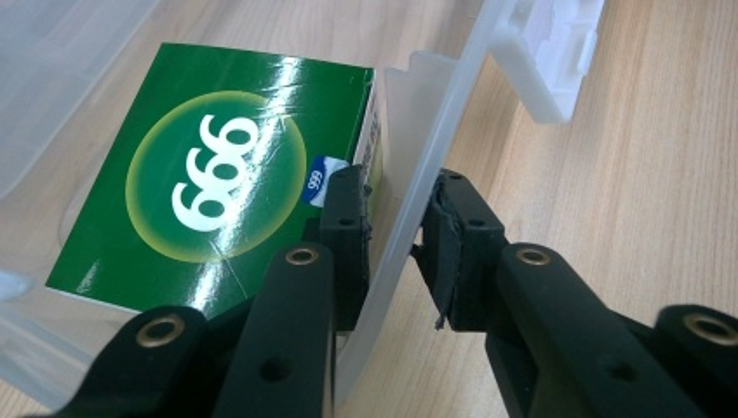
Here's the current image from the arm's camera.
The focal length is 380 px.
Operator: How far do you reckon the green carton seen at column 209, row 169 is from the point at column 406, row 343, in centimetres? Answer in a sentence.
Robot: The direct distance between the green carton seen at column 209, row 169 and the point at column 406, row 343 works out to 10.7 cm.
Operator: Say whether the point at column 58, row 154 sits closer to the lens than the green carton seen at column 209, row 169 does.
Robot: Nope
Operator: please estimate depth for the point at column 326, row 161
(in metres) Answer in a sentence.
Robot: The distance from the camera to the point at column 326, row 161 is 0.109 m.
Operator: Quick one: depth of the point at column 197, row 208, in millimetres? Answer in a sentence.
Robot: The distance between the lens and the point at column 197, row 208 is 106 mm.
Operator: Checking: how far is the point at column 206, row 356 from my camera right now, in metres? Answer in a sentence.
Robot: The camera sees the point at column 206, row 356 at a depth of 0.062 m.
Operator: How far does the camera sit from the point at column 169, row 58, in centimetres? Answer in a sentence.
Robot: From the lens, the point at column 169, row 58 is about 12.4 cm away.
